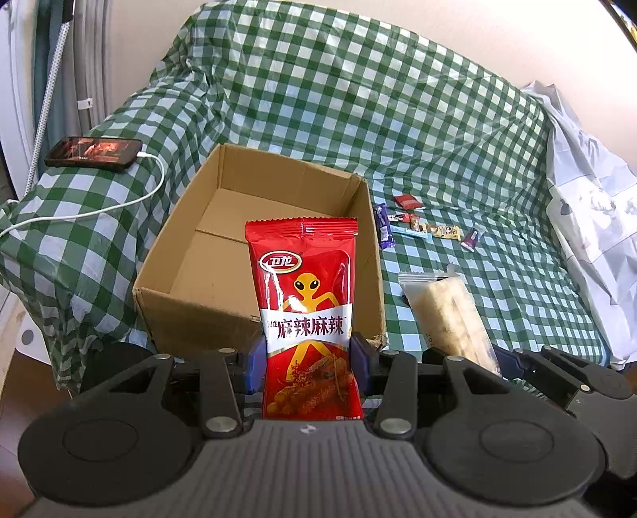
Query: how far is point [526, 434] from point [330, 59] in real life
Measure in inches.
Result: approx 32.5 in
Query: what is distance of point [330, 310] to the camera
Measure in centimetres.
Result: I'd say 15.4 cm.
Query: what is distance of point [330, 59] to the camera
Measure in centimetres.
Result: Approximately 63.8 cm.
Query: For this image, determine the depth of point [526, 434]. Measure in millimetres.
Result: The depth is 45 mm.
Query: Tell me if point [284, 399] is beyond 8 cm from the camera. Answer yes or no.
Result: yes
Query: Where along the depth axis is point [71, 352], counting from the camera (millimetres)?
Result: Estimated at 299 mm.
